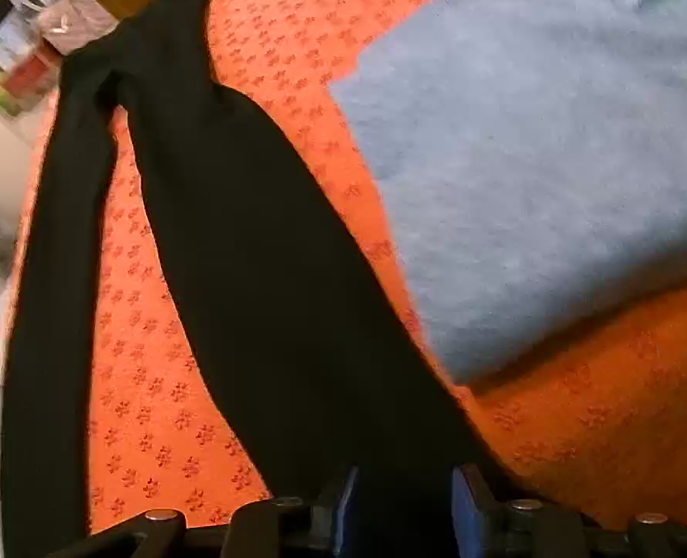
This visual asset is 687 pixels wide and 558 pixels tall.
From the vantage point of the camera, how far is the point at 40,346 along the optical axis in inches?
15.33

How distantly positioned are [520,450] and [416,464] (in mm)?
40

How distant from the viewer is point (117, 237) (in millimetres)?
427

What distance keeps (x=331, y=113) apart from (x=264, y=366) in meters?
0.18

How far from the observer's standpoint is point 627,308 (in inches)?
7.63

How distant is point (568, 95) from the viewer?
0.21m

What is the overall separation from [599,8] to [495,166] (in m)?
0.10

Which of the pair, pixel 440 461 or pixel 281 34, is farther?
pixel 281 34

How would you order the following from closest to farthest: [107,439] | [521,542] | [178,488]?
[521,542], [178,488], [107,439]

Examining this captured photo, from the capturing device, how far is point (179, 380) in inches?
12.09

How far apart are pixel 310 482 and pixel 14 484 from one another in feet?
0.77

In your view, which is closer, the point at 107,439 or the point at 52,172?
the point at 107,439

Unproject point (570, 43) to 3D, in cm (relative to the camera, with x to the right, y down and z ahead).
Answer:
(9.6, -10.6, 22.3)

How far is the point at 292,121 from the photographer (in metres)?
0.39

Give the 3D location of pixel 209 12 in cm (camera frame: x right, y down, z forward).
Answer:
(-16.1, -31.1, 60.8)

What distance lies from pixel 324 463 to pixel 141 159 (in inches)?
12.74

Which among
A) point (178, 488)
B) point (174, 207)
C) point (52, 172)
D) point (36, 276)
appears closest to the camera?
point (178, 488)

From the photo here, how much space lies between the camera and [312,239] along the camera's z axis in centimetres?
29.7

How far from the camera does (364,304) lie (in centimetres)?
25.7

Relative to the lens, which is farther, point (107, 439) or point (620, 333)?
point (107, 439)

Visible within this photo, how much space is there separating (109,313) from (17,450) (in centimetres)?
11.7

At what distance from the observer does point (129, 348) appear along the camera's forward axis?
346 millimetres

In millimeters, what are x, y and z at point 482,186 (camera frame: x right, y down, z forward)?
(51, -35, 208)
